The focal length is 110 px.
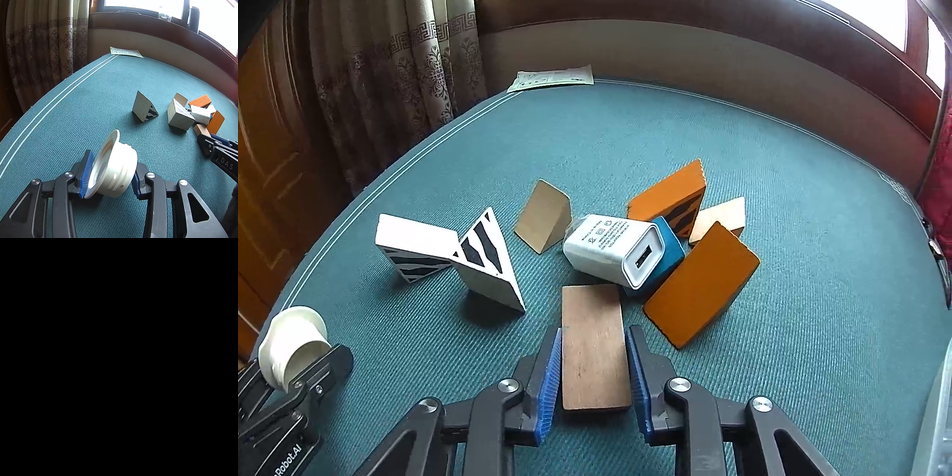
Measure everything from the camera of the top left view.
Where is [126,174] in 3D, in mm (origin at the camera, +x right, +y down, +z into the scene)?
(6, 39, 72)

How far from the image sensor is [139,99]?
0.532ft

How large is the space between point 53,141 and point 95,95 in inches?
4.44

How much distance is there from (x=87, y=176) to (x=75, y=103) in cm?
13.2

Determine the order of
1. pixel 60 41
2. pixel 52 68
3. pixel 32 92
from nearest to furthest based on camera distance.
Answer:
pixel 60 41
pixel 52 68
pixel 32 92

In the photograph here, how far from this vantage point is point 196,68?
469mm

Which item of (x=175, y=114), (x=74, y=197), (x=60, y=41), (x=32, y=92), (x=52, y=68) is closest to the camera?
(x=74, y=197)

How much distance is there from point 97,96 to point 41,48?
642 millimetres

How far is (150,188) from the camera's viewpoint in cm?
6.6

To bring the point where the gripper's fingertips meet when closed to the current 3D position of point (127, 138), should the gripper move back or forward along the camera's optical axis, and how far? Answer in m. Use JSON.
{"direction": "forward", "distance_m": 0.021}

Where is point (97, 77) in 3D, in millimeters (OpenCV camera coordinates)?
(-50, -99, 254)

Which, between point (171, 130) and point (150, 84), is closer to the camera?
point (171, 130)

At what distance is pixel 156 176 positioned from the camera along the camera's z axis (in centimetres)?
7.6

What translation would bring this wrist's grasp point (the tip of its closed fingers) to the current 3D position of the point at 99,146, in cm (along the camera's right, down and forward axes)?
(-1.3, -0.7, 0.6)

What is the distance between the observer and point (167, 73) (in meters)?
0.362

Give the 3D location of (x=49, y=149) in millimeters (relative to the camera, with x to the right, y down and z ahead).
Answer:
(-86, 38, 118)

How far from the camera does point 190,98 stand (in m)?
0.267

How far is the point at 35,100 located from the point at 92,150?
84.8 centimetres

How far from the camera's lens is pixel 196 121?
186mm

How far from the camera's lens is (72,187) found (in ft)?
0.203

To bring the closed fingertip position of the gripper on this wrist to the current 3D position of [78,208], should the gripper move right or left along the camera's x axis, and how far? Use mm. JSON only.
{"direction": "left", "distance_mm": 26}

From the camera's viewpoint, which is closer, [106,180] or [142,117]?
[106,180]

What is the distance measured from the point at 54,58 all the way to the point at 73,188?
0.695m

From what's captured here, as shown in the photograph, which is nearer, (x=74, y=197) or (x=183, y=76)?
(x=74, y=197)

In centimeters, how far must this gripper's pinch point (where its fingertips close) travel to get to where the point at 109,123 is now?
4.9

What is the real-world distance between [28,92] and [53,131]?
787mm

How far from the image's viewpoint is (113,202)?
0.298 ft
